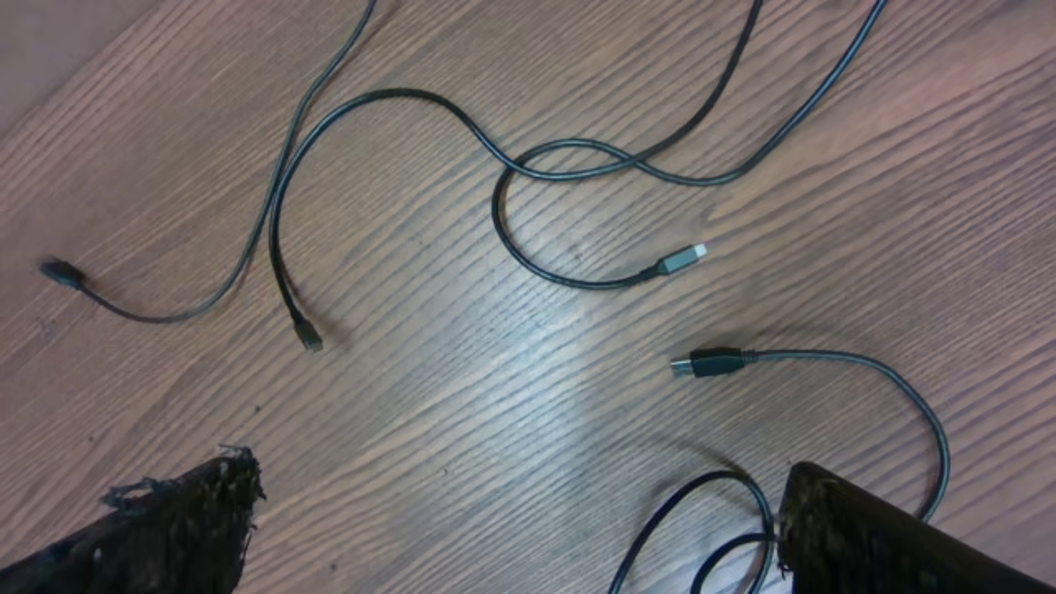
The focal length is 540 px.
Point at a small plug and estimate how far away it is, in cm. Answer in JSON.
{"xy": [60, 271], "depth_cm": 40.2}
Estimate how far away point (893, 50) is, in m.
0.314
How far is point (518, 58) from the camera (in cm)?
35.5
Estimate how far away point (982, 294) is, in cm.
29.9
